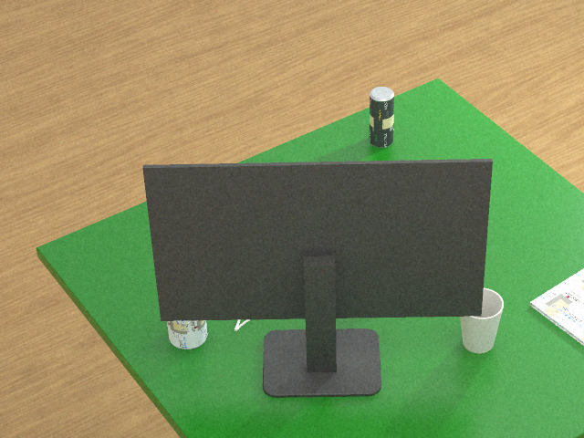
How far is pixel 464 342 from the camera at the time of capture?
9.529 feet

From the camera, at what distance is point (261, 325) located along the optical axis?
297.6 centimetres

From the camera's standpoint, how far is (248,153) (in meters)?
4.587

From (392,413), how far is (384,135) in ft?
2.545

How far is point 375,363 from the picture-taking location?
2877 millimetres

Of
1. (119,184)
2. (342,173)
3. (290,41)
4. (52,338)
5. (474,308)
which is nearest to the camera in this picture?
(342,173)

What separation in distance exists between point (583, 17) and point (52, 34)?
175.8 cm

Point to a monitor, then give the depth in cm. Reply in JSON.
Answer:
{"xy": [319, 255], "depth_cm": 270.7}

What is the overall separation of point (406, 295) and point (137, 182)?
186.7 centimetres

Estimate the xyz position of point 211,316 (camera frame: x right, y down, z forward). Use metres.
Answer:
(-0.147, 0.177, 2.806)

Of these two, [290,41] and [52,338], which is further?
[290,41]

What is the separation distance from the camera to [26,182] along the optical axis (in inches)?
177.68

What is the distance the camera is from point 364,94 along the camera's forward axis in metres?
4.795

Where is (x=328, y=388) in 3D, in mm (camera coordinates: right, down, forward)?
(66, 312, 2833)

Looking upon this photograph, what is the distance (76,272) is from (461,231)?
855 millimetres

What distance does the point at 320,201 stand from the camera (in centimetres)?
262.4

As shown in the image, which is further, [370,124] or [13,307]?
[13,307]

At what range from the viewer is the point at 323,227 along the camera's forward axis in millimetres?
2664

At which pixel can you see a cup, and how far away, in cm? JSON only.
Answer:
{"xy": [483, 325], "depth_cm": 283.9}
